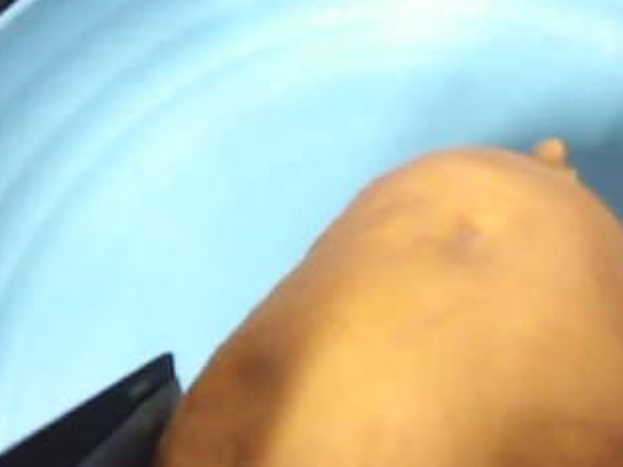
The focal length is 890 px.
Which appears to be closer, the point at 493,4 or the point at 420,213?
the point at 420,213

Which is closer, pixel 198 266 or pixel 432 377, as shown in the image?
pixel 432 377

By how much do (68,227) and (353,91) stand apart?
0.188 feet

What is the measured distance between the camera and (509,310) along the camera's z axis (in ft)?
0.311

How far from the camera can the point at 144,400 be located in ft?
0.385

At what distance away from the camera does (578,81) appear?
15.0 cm

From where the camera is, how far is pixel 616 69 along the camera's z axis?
5.81 inches

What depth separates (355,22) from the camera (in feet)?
0.516

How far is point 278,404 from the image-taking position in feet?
0.300

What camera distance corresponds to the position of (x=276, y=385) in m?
0.093

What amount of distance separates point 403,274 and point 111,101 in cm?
8.4

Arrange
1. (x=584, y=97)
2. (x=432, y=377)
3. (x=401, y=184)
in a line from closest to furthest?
(x=432, y=377)
(x=401, y=184)
(x=584, y=97)

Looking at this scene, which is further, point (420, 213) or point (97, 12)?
point (97, 12)

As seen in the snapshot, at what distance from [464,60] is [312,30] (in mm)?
28

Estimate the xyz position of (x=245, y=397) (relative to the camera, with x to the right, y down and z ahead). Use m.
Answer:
(-0.007, 0.017, 0.096)

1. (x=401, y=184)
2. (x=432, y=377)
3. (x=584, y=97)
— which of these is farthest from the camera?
(x=584, y=97)

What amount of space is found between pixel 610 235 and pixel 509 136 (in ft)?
0.148

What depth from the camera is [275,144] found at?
0.162 m

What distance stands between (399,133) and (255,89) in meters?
0.027

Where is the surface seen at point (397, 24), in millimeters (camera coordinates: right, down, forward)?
(15, -37, 156)

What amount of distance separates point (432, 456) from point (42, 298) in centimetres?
10.2

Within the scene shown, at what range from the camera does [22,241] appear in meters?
0.167

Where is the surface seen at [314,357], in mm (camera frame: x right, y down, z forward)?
(0, 13, 93)
